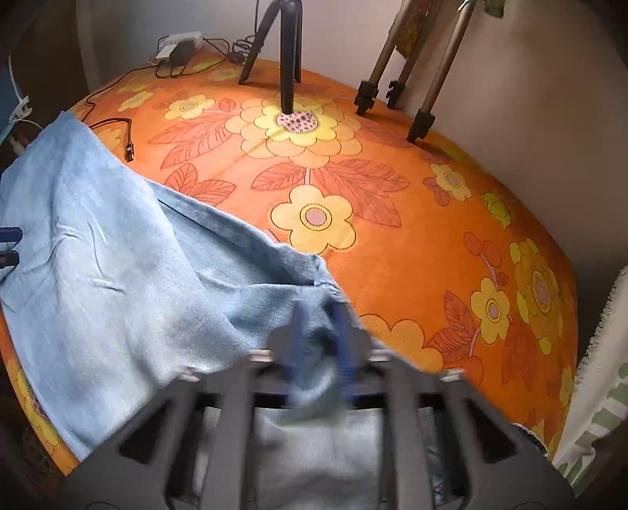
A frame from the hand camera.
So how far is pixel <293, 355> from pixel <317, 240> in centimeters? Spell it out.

Thirteen centimetres.

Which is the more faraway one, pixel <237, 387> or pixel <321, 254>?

Pixel <321, 254>.

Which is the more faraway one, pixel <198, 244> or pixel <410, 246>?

Pixel <410, 246>.

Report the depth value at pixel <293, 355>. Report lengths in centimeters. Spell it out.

Nine centimetres.

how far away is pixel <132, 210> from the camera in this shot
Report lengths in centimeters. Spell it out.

Sixteen centimetres.

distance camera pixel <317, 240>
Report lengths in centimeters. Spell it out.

Twenty-one centimetres.

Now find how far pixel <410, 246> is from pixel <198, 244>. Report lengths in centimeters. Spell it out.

Nineteen centimetres.

